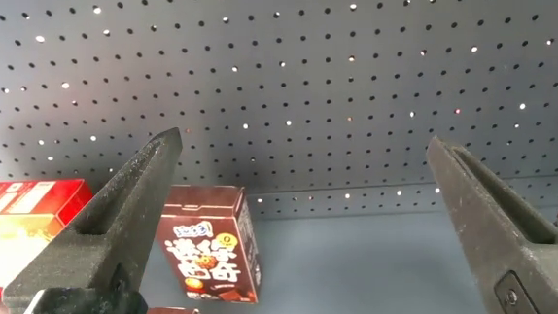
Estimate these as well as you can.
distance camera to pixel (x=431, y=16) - 31.5 cm
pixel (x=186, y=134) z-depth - 39.7 cm
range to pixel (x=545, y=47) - 33.0 cm
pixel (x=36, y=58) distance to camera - 34.2 cm
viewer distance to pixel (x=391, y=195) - 45.8 cm
